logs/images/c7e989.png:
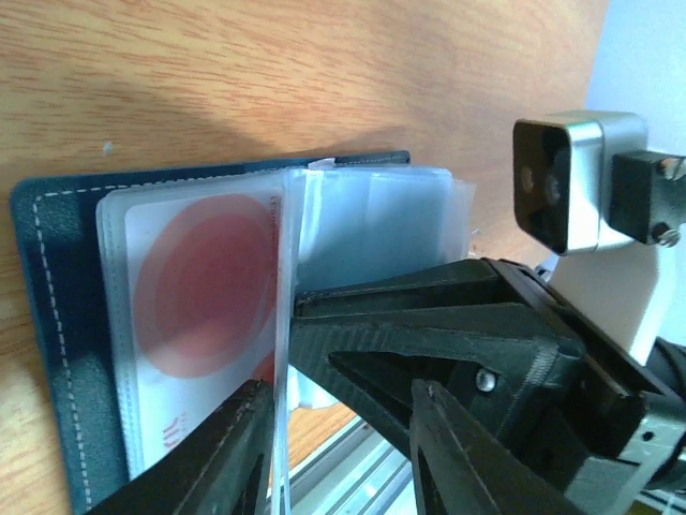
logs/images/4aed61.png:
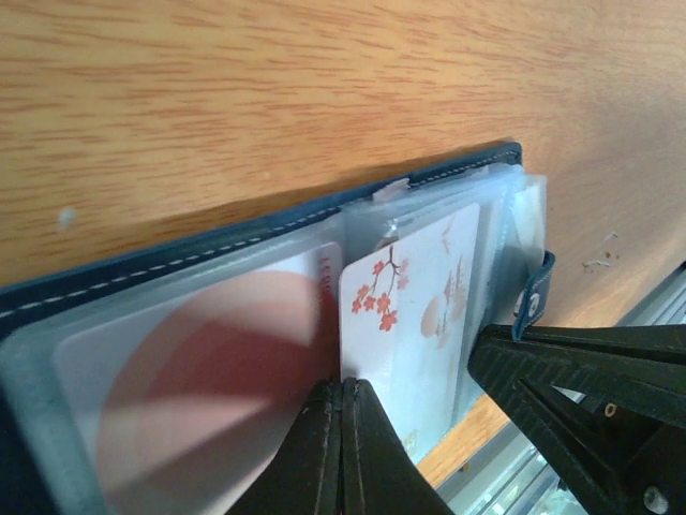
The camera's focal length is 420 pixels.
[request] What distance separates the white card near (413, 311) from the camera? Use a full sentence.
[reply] The distance between the lens and the white card near (413, 311) is 11.0 centimetres.
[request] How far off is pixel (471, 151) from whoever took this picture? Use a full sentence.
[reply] Along the camera's viewing axis, pixel (471, 151) is 12.8 centimetres out.
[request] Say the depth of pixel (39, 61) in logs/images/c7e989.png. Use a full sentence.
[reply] Pixel (39, 61) in logs/images/c7e989.png is at a depth of 8.2 centimetres.
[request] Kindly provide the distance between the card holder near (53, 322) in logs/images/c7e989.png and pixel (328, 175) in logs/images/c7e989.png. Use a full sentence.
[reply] The segment joining the card holder near (53, 322) in logs/images/c7e989.png and pixel (328, 175) in logs/images/c7e989.png has a length of 9.4 centimetres.
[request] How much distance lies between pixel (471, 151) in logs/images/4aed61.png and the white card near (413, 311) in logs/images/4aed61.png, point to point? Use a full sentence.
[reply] The white card near (413, 311) in logs/images/4aed61.png lies at a distance from pixel (471, 151) in logs/images/4aed61.png of about 5.4 centimetres.
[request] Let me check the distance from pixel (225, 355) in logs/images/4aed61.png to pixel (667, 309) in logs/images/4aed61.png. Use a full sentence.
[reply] The Euclidean distance from pixel (225, 355) in logs/images/4aed61.png to pixel (667, 309) in logs/images/4aed61.png measures 54.0 centimetres.
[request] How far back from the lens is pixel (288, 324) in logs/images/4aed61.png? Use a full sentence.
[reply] The camera sees pixel (288, 324) in logs/images/4aed61.png at a depth of 8.9 centimetres.
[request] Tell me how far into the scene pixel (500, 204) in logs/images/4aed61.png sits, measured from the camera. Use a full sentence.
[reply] Along the camera's viewing axis, pixel (500, 204) in logs/images/4aed61.png is 12.7 centimetres out.
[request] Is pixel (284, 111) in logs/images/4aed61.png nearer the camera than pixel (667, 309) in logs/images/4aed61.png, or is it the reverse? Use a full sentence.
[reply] Checking pixel (284, 111) in logs/images/4aed61.png against pixel (667, 309) in logs/images/4aed61.png, the one with less depth is pixel (284, 111) in logs/images/4aed61.png.
